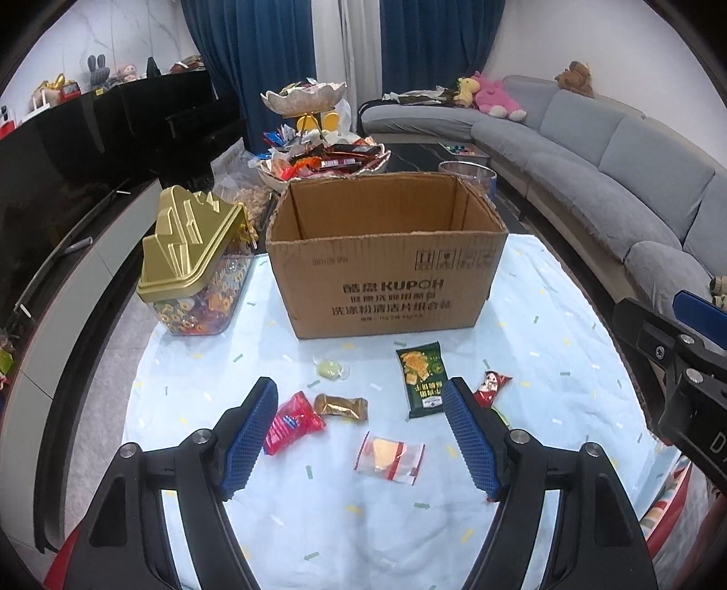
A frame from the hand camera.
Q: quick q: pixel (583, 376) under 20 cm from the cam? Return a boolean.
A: false
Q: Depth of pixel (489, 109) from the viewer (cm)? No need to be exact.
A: about 160 cm
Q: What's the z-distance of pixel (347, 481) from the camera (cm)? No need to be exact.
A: about 23 cm
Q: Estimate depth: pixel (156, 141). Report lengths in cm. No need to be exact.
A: about 106 cm
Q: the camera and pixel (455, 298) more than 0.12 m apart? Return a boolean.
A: true
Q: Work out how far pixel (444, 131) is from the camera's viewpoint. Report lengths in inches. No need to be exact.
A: about 60 in
